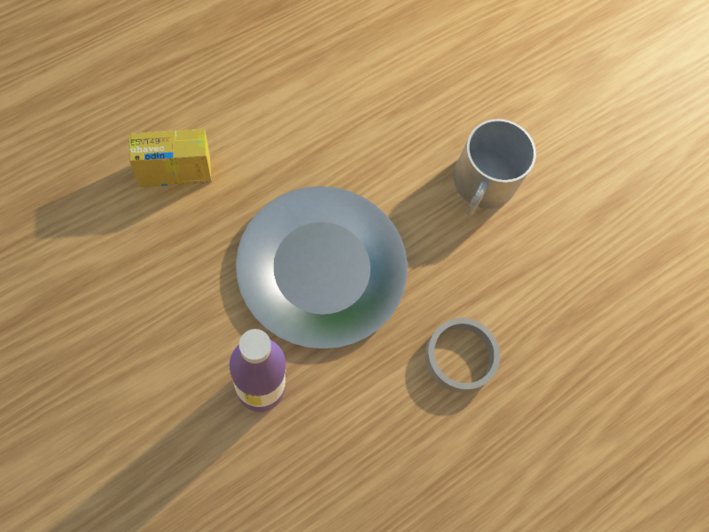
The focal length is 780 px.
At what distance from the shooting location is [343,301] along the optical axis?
100.5 cm

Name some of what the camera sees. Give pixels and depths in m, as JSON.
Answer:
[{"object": "mug", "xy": [496, 160], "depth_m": 1.092}, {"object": "plate", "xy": [322, 267], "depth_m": 1.017}, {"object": "box", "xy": [170, 158], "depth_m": 0.968}]

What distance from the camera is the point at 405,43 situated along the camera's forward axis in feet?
3.763

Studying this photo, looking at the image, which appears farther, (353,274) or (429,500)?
(353,274)

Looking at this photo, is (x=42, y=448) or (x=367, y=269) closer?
(x=42, y=448)

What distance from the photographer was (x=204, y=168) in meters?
1.003

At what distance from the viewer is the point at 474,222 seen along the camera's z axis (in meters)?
1.062

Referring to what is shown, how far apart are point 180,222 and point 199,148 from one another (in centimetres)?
10.8

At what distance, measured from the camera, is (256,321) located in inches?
38.97

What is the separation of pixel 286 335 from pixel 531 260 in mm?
346

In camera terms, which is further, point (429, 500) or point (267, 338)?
point (429, 500)

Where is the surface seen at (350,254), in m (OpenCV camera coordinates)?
(-0.005, -0.016, 1.027)

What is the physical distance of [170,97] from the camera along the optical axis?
108.3cm

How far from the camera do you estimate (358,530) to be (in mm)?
918

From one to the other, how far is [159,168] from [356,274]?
287mm

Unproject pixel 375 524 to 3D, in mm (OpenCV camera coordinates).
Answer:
(25, 306, 922)

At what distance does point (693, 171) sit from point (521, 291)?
0.325 metres

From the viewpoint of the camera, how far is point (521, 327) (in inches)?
40.11
